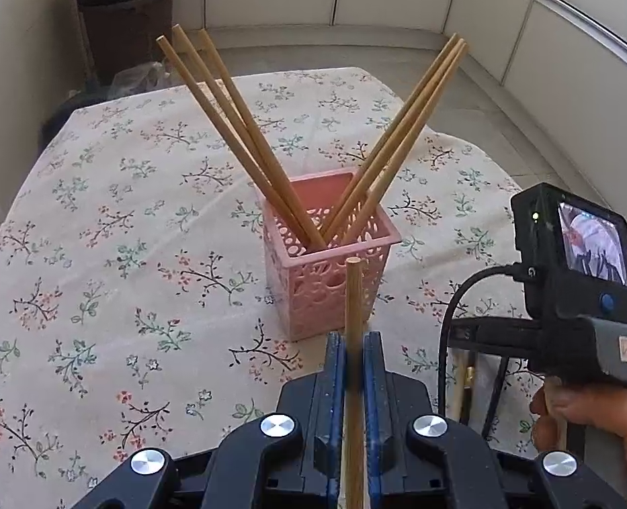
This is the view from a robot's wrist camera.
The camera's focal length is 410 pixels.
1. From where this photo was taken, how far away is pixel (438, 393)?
The depth is 28.9 centimeters.
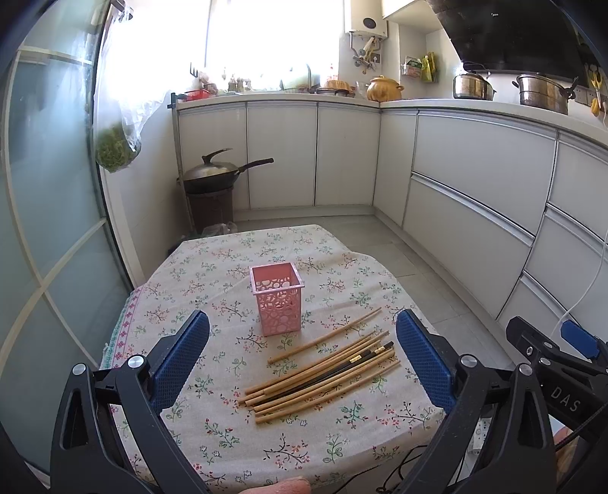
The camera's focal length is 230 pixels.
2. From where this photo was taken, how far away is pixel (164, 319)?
The depth is 39.1 centimeters.
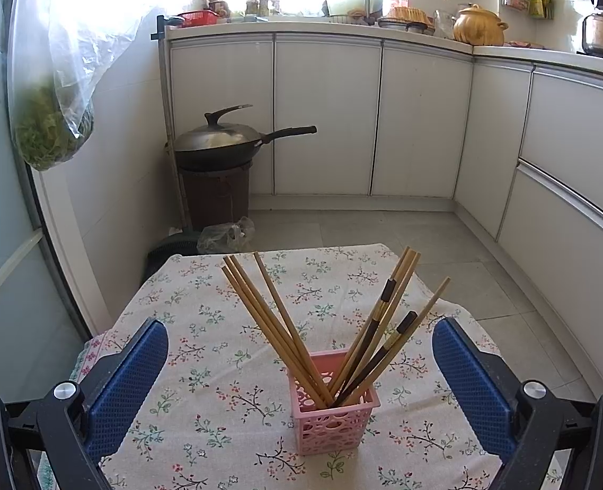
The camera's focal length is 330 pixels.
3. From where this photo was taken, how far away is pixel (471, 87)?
The depth is 110.5 centimeters.
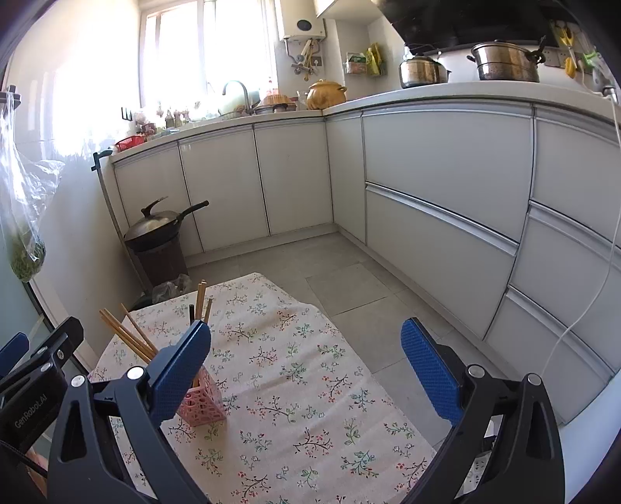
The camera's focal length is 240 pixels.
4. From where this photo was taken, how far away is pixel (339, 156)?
The depth is 116.4 centimeters.
